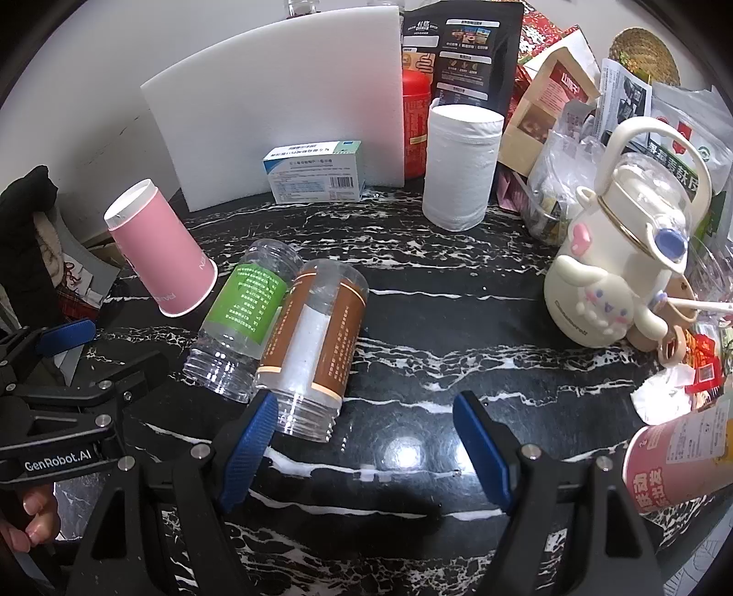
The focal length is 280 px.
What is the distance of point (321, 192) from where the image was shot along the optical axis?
1.100ft

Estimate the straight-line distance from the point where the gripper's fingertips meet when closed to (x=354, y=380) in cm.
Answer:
8.6

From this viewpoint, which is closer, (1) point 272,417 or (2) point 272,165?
(1) point 272,417

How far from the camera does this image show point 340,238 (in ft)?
1.003

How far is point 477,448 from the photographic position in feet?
0.288

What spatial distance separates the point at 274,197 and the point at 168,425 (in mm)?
310

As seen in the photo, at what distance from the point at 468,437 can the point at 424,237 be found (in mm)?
241

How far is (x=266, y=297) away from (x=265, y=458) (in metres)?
0.122

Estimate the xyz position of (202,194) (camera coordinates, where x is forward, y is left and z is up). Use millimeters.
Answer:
(369, 262, 197)

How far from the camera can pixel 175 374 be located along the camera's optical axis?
226 millimetres

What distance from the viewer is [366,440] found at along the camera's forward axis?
18.7cm

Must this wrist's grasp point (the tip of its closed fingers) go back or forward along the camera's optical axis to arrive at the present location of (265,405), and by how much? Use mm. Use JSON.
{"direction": "back", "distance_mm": 26}

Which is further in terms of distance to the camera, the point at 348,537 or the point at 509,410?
the point at 509,410

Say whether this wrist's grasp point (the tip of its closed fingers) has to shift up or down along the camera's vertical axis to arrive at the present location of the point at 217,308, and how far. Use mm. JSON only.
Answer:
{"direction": "up", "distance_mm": 42}

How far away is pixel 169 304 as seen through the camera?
0.252 metres

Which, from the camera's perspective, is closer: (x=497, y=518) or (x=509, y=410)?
(x=497, y=518)

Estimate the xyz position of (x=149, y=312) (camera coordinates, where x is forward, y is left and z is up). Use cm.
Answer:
(27.5, 26.8, 0.5)

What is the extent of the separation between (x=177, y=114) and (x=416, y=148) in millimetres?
344

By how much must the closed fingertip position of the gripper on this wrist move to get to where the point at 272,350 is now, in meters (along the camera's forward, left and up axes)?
(0.038, 0.058, 0.016)

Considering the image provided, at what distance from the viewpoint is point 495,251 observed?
279 millimetres

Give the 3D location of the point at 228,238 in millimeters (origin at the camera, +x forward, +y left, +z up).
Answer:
(331, 179, 103)

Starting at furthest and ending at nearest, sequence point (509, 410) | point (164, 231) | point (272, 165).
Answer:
point (272, 165)
point (164, 231)
point (509, 410)

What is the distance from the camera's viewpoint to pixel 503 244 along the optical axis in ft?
0.930

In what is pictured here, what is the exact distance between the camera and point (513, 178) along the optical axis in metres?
0.288

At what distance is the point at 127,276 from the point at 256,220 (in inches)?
9.36

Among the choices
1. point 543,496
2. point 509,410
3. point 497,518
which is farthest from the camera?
point 509,410

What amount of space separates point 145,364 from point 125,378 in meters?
0.016
